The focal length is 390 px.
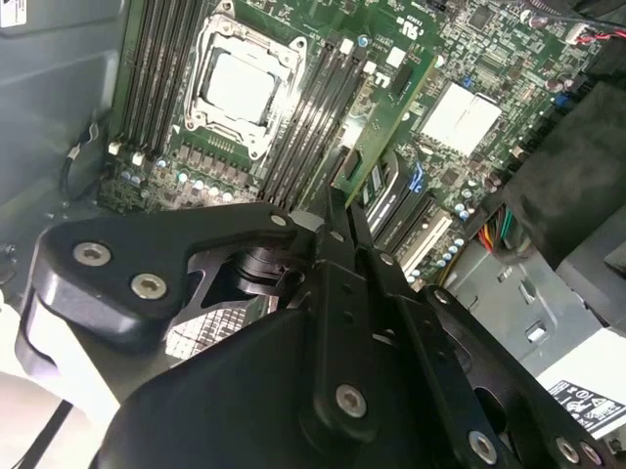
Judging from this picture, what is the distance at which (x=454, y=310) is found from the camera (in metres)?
0.120

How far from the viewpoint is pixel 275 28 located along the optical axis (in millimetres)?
272

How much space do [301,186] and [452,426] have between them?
281 millimetres

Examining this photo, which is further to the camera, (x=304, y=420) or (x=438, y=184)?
(x=438, y=184)

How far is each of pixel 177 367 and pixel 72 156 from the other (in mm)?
282

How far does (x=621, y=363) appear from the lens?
8.74 inches

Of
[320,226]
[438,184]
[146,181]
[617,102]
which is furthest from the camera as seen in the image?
[146,181]

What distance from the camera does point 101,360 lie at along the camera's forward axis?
68 millimetres

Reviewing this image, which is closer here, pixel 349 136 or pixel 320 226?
pixel 320 226

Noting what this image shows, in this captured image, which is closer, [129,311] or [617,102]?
[129,311]

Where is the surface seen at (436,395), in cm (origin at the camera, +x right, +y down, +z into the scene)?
(2.4, 3.2, 7.5)

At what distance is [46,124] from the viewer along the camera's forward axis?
243 mm

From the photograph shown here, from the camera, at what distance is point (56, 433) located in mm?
1389

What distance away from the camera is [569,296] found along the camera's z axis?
0.236 metres

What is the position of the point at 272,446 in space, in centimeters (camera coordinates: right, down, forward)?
(-0.6, 3.4, 6.0)

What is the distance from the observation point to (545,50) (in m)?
0.266

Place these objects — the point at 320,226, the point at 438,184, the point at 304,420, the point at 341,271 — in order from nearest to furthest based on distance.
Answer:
the point at 304,420, the point at 341,271, the point at 320,226, the point at 438,184

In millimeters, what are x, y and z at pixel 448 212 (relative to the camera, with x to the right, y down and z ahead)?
(120, -17, 338)

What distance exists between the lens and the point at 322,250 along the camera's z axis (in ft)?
0.374

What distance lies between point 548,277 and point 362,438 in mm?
248

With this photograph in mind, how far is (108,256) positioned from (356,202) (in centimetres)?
10.7

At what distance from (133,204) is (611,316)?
37.1 centimetres

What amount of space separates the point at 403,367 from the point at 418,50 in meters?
0.250
